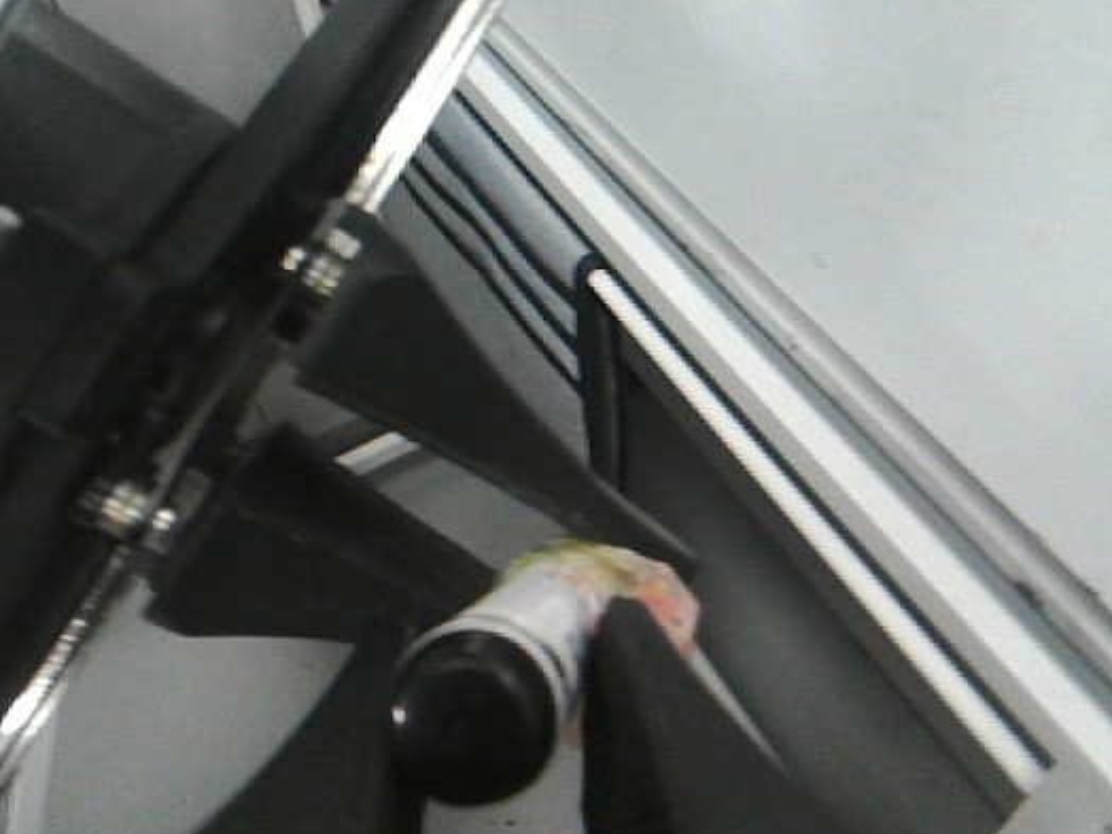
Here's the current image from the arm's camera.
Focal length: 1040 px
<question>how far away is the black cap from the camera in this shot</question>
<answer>~88 mm</answer>
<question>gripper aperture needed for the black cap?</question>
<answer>~14 mm</answer>
